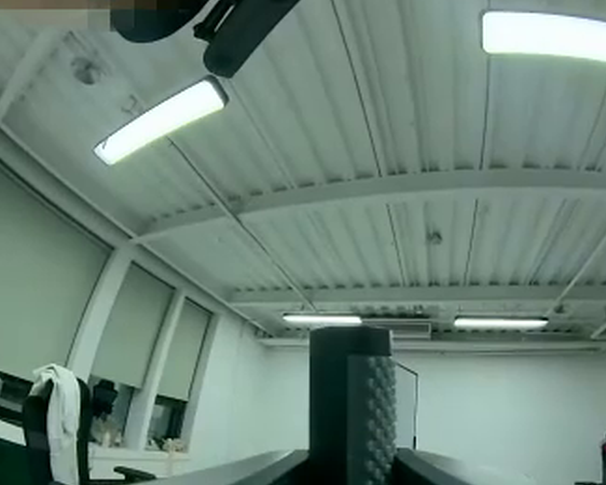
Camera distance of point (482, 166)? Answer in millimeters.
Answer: approximately 1739 millimeters
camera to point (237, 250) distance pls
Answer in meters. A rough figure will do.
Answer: approximately 3.32 meters
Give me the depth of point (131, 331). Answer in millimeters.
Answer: approximately 3154 millimeters
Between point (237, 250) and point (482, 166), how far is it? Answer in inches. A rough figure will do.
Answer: approximately 102 inches
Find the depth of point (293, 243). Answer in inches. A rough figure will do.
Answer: approximately 118 inches
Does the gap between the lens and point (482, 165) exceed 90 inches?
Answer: nope
